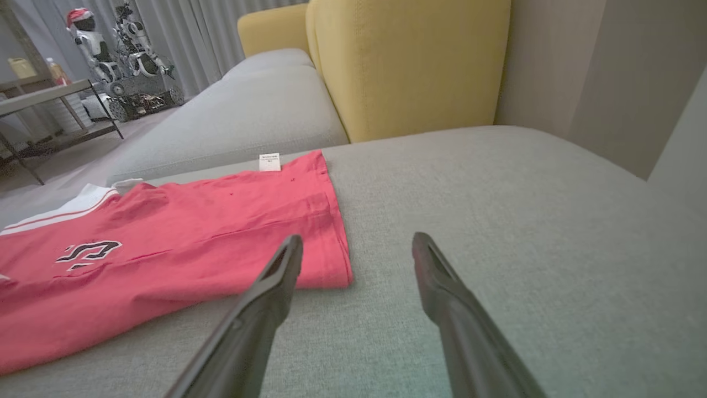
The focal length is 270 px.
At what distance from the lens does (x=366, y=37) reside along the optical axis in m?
0.462

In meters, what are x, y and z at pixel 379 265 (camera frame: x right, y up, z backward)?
(0.020, -0.034, -0.207)

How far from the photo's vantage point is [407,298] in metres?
0.184

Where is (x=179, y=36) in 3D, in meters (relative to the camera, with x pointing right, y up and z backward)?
(-1.930, 2.053, -2.932)

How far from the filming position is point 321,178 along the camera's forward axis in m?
0.319

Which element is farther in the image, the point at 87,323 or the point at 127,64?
the point at 127,64

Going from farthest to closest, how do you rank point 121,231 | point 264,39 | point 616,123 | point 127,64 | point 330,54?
point 127,64
point 264,39
point 330,54
point 616,123
point 121,231

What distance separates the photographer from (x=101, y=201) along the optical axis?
32.4 centimetres

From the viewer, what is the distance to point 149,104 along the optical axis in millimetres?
2707

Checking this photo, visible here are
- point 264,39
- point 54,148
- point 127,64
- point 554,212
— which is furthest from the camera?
point 127,64

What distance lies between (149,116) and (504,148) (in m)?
3.352

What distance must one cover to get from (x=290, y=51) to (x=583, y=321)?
2.477 m

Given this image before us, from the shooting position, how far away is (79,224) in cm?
29.4

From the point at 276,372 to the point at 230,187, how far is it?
9.28 inches

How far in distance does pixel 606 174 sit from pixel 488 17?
353 mm

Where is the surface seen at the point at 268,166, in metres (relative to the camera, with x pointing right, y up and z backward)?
(-0.109, 0.070, -0.347)

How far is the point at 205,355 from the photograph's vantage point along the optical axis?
6.2 centimetres

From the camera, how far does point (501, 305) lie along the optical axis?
174 mm

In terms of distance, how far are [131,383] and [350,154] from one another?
323 mm

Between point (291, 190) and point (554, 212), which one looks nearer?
point (554, 212)

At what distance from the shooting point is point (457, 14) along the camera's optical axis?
0.447 metres

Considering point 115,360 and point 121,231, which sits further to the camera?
point 121,231

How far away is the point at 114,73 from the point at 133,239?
3717 millimetres
